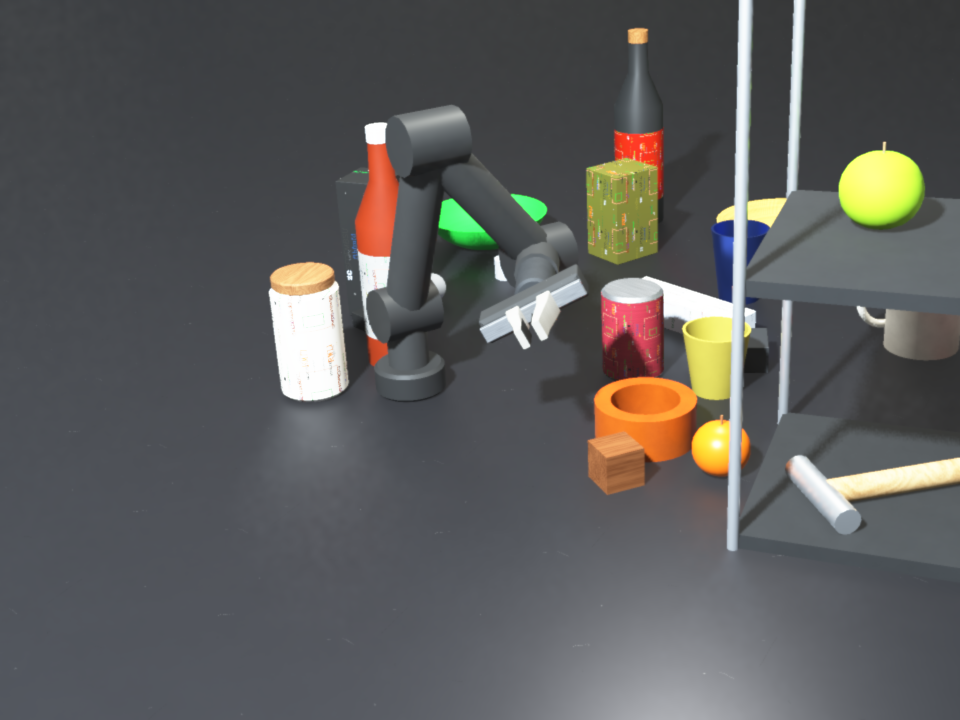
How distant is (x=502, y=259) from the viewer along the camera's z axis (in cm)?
157.2

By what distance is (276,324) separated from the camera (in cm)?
158.0

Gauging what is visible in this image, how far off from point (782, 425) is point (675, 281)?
0.487 m

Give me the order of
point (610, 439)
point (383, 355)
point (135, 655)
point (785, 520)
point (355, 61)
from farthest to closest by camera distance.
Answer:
point (355, 61) → point (383, 355) → point (610, 439) → point (785, 520) → point (135, 655)

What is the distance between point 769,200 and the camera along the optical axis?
2136mm

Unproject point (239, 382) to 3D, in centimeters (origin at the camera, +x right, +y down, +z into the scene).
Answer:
(-30.0, 2.8, 167.3)

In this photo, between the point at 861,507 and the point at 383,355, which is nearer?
the point at 861,507

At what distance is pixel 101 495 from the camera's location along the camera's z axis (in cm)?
142.9

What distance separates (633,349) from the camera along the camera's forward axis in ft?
5.194

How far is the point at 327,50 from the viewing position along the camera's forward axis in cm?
358.6

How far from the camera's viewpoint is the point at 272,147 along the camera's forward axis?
8.862 ft

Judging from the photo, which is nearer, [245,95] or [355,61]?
[245,95]

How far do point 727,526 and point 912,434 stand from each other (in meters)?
0.288

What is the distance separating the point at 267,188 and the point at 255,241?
0.296 meters

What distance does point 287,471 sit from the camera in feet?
4.773

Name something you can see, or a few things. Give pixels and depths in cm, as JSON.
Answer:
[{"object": "cup", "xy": [711, 355], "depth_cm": 152.3}, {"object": "jar", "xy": [308, 332], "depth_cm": 156.6}]

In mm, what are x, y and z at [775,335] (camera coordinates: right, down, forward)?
(377, -31, 1712)

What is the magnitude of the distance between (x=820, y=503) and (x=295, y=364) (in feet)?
2.098
